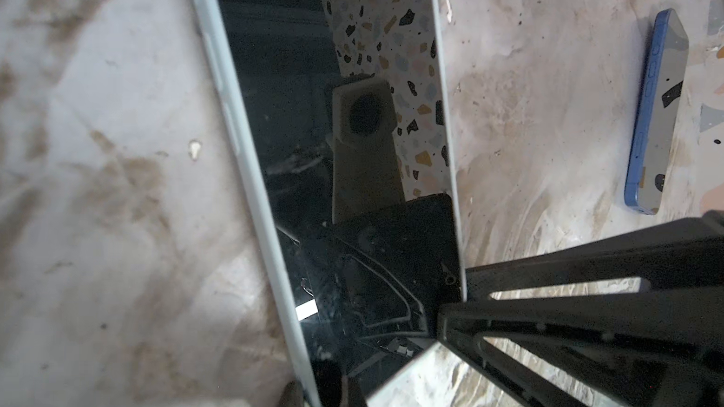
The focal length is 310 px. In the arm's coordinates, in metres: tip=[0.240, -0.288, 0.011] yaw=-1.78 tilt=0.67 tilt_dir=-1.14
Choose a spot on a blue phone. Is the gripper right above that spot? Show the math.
Blue phone: at (658, 114)
Going straight down, the gripper lands at: (321, 403)
Offset right in the picture ≈ 0.318 m
Offset up in the picture ≈ 0.118 m
Picture right, in the arm's axes = (cos(yaw), sin(yaw)) = (cos(-1.78), sin(-1.78)) = (-0.208, -0.978)
Picture up, in the arm's axes = (-sin(yaw), cos(yaw)) = (0.978, -0.208)
Move = offset right × picture right + offset up × picture up = 0.318 × (-0.208, -0.978) + 0.118 × (0.978, -0.208) = (0.049, -0.336) m
New position = tip + move = (0.240, -0.288) + (0.049, -0.336) = (0.289, -0.624) m
Length of the move = √(0.049² + (-0.336)²) = 0.340 m
Lined up (within 0.02 m)? 0.340 ≥ 0.02, so no
